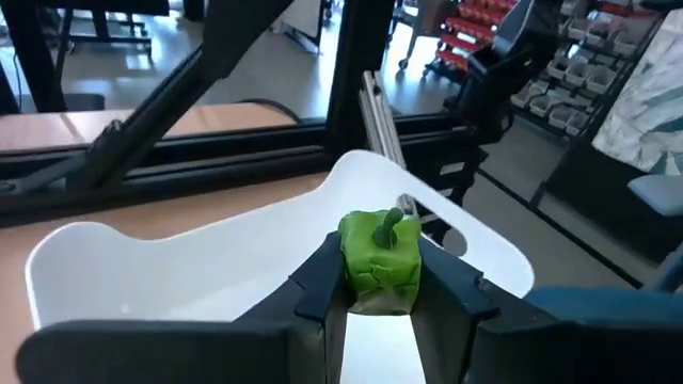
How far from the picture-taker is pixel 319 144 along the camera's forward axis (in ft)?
1.29

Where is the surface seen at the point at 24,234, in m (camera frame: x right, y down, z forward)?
(-0.222, 0.026, 0.238)

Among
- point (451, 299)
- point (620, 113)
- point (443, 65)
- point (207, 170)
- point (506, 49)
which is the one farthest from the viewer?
point (443, 65)

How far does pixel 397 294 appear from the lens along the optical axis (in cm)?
8.9

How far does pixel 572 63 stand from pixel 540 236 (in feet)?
4.80

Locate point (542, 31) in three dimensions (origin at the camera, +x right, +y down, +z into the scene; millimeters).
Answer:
(239, -199, 414)

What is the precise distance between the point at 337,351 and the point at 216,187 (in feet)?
0.86

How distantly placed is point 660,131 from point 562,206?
1.871 feet

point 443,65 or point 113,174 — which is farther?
point 443,65

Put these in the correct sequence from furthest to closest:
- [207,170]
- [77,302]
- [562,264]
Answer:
[562,264], [207,170], [77,302]

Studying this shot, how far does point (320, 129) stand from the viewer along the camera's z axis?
39.5cm

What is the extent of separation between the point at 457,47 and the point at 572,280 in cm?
278.3

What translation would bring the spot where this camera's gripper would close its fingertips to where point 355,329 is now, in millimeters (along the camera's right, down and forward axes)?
(-3, 66, 112)

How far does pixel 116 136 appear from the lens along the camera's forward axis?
9.42 inches

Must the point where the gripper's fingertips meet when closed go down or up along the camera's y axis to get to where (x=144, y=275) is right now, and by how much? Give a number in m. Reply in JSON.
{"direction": "down", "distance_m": 0.023}

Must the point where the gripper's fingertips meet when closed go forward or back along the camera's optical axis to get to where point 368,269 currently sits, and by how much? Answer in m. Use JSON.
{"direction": "back", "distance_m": 0.024}

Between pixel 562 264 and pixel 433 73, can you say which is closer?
pixel 562 264

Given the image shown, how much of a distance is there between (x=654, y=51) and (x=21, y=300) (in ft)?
7.37

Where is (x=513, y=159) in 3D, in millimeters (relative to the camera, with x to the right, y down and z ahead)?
(1189, -258, 2419)

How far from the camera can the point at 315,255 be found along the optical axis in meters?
0.09

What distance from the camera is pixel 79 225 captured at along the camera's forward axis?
0.15m

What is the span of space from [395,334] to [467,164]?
0.33 metres

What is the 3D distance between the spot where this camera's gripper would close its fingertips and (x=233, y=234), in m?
0.13

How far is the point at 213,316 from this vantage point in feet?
0.69

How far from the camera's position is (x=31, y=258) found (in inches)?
4.96

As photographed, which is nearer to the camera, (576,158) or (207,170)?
(207,170)

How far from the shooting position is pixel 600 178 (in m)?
1.87
